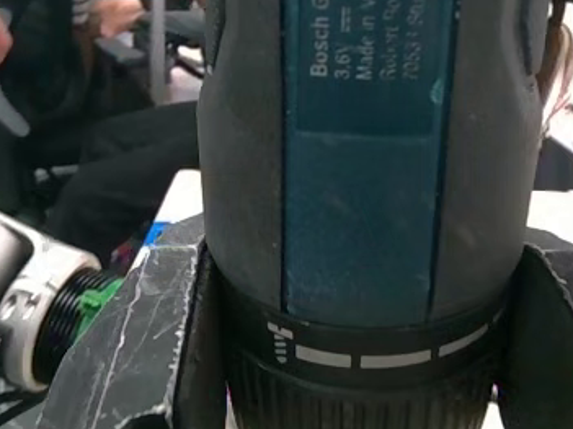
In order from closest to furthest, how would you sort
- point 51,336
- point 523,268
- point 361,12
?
point 361,12 → point 523,268 → point 51,336

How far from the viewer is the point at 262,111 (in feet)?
0.20

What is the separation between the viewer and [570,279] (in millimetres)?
71

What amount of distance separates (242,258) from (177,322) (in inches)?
0.40

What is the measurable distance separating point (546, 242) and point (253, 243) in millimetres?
37

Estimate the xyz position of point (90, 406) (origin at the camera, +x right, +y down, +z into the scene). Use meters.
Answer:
(-0.018, 0.017, 0.060)

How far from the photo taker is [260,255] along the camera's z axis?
2.71 inches

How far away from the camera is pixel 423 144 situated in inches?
2.35

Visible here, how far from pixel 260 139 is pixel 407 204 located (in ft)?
0.05

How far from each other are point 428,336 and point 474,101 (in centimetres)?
2.6

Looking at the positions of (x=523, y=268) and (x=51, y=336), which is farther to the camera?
(x=51, y=336)

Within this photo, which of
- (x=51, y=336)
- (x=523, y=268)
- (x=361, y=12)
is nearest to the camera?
(x=361, y=12)

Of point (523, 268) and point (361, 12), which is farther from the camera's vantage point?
point (523, 268)

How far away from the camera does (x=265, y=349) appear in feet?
0.25

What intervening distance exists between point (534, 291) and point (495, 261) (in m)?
0.01

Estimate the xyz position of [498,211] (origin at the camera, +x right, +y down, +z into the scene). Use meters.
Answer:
(0.022, 0.000, 0.066)

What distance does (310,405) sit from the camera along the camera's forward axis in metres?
0.08

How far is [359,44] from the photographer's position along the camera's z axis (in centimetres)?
5.7

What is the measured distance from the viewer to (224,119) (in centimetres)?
6.6

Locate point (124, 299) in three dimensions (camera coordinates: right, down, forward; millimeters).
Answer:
(-17, 9, 71)

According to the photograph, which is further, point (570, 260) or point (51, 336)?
point (51, 336)

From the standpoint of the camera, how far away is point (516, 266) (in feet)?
0.24
